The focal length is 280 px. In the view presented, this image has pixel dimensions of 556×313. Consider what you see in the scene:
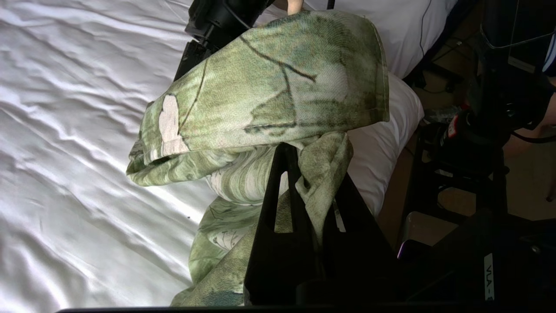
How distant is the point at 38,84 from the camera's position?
17.95 inches

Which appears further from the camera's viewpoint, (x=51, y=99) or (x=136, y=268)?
(x=51, y=99)

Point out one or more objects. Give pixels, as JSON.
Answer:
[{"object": "shirt", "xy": [269, 100]}]

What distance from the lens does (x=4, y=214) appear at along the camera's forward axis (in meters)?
0.359

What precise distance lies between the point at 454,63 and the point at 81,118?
1882mm

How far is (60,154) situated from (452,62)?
1.926 meters

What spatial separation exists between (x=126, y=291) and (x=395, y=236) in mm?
415

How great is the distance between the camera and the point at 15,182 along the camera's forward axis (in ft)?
1.234

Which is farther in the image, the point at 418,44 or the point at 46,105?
the point at 418,44

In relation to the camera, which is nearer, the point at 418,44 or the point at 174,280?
the point at 174,280

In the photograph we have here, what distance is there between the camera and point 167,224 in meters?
0.389

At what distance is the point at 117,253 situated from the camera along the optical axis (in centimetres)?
35.7

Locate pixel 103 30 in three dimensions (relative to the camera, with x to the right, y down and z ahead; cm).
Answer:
(-34.0, -25.5, 54.1)

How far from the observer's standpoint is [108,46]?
0.523 meters

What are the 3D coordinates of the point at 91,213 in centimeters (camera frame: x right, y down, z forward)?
(-25.3, 7.1, 37.9)

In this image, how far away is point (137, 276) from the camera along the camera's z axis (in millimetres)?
346

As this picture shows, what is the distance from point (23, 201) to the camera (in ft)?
1.211

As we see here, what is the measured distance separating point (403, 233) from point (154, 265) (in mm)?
371
